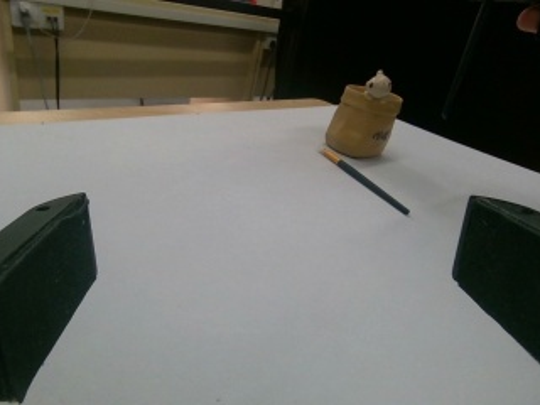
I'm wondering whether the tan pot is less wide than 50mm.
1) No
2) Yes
1
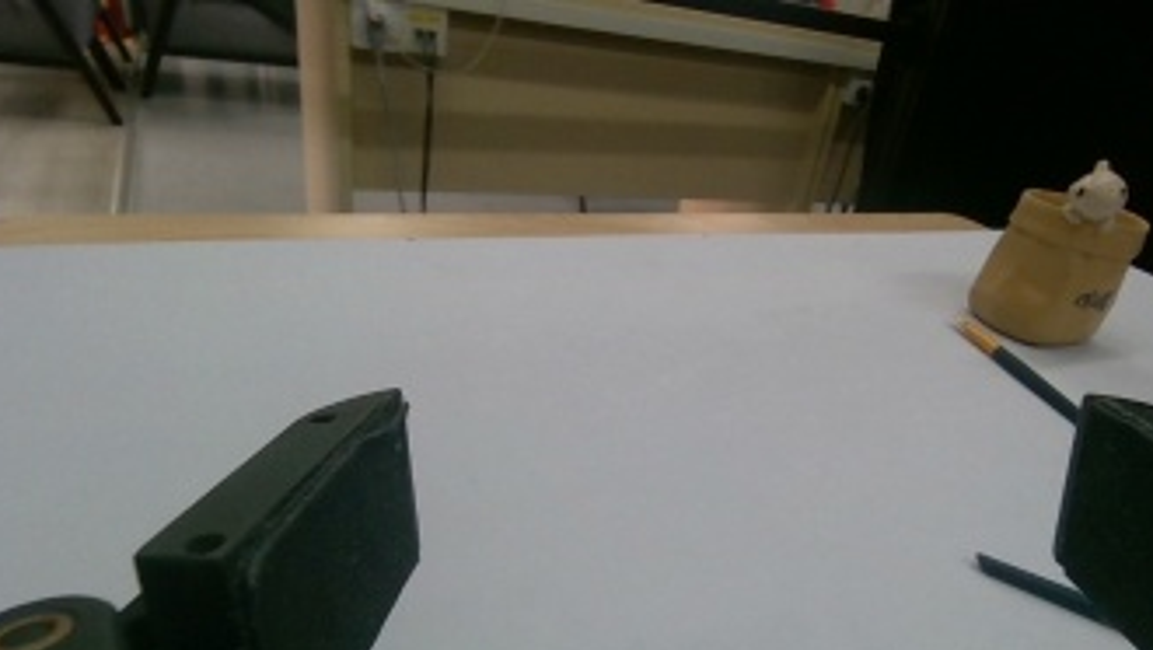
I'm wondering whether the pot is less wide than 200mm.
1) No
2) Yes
2
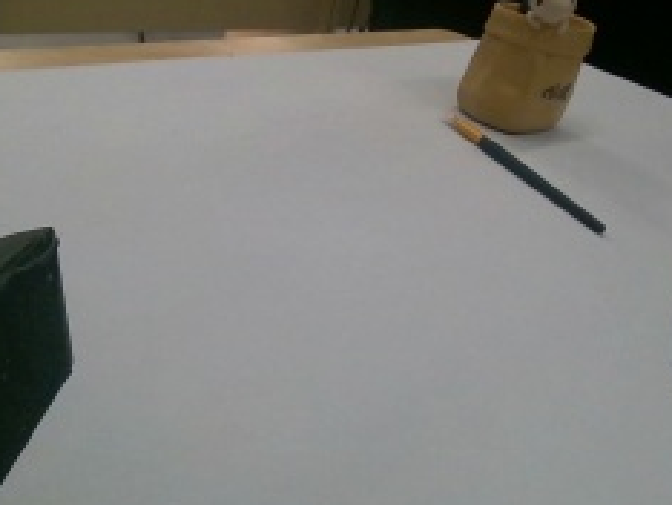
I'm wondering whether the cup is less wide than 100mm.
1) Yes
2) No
1
